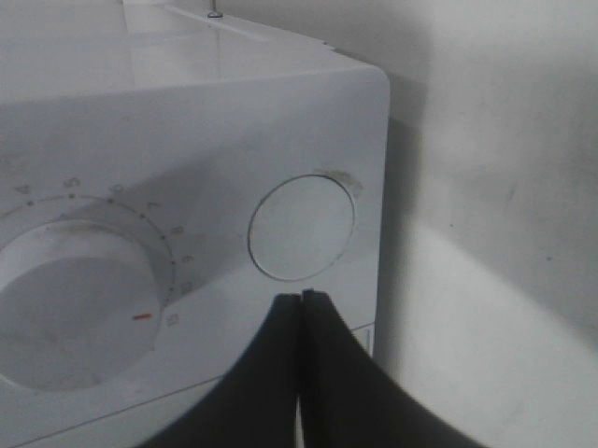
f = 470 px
Q1. Before I do anything, I need to know how wide the round flat button is.
Options: 3.5 cm | 12.5 cm | 6.6 cm
A1. 3.5 cm

Q2. In this picture, how far from the camera is the round flat button?
Options: 7.4 cm | 13.9 cm
A2. 13.9 cm

Q3. Depth of the timer knob from the viewer?
Options: 6.1 cm | 10.1 cm
A3. 10.1 cm

